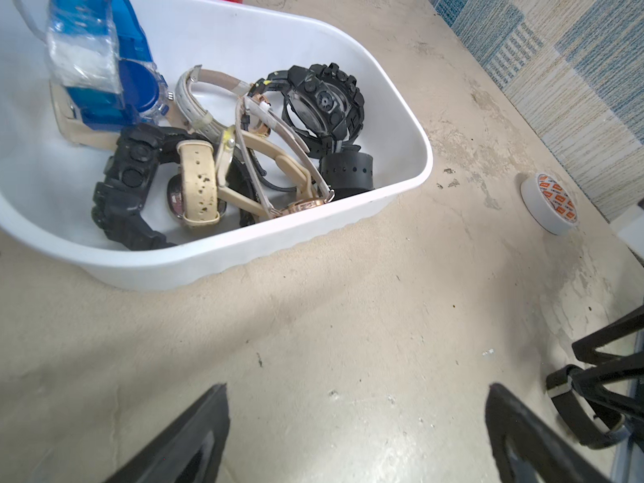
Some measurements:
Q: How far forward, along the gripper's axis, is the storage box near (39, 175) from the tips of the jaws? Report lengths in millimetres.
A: Projected onto the approach axis, the distance from the fingertips to the storage box near (39, 175) comes to 71 mm.
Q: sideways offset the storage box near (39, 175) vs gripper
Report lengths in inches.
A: Compared with the fingertips, the storage box near (39, 175) sits off to the side by 6.2 in left.
